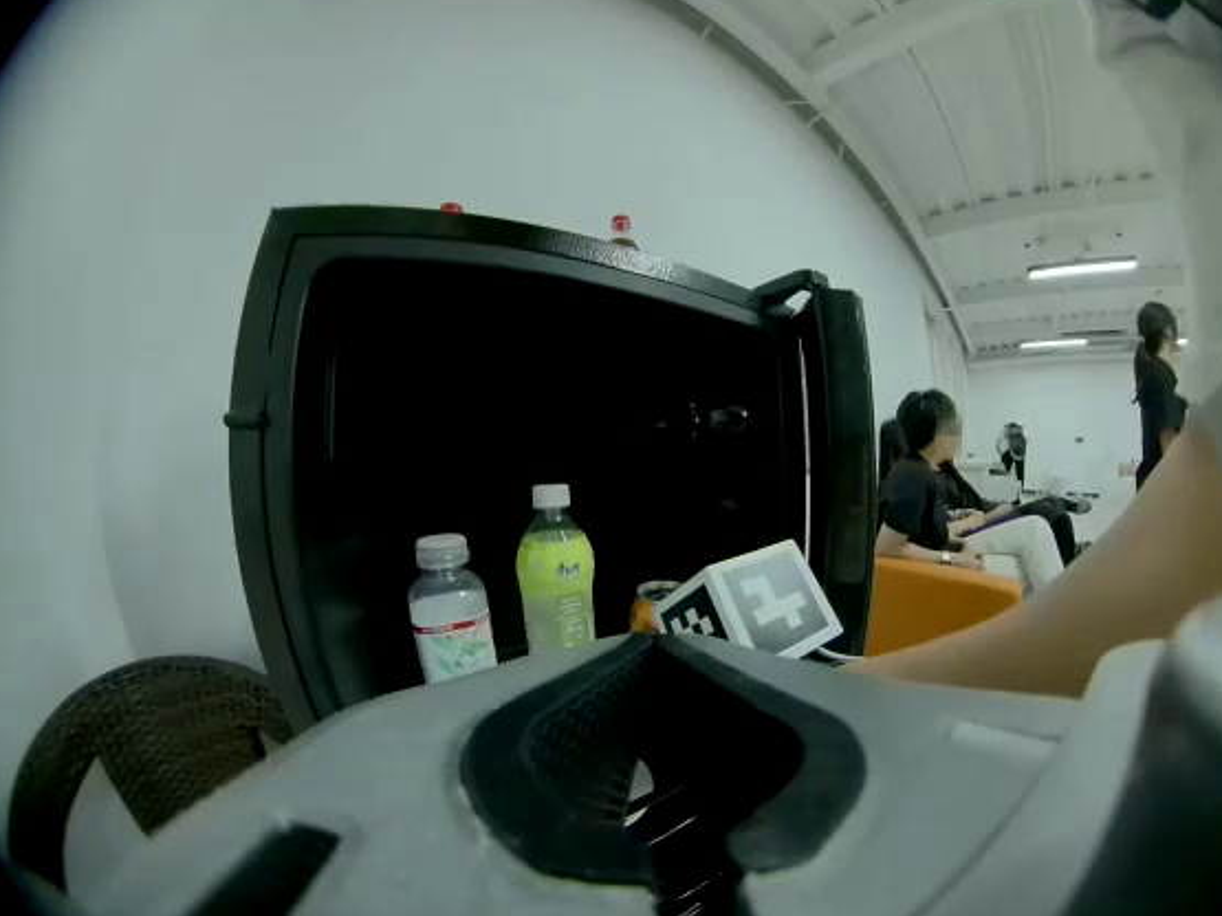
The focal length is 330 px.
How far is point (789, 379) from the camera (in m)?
0.269
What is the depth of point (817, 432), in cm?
25.3
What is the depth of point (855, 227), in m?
1.461
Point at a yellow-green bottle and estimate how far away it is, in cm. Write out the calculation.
Location: (555, 555)
Edges: (518, 569), (593, 569)
Apparent size = 593 - 518 = 75 px
True size ≈ 6.1 cm
Depth = focal length × true size / apparent size = 330 × 6.1 / 75 = 26.8 cm
